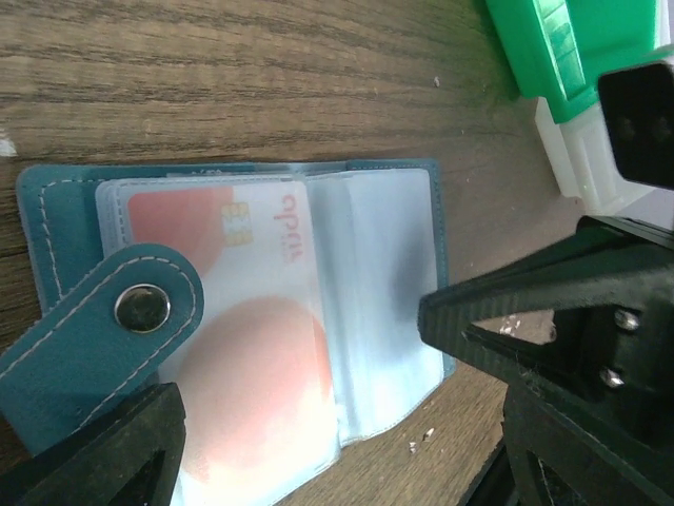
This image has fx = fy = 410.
The teal card holder at (63, 242) is how far from the camera? (in centimetres) Just the number. Answer: 8.7
The spot at pixel (173, 449) is how far from the camera? (in centimetres) Just the number. Answer: 9.0
The spot at pixel (654, 42) is how far from the camera? (in centimetres) Just the number. Answer: 27.5
The spot at pixel (314, 147) is how far from the camera? (in centimetres) Just the number. Answer: 15.0
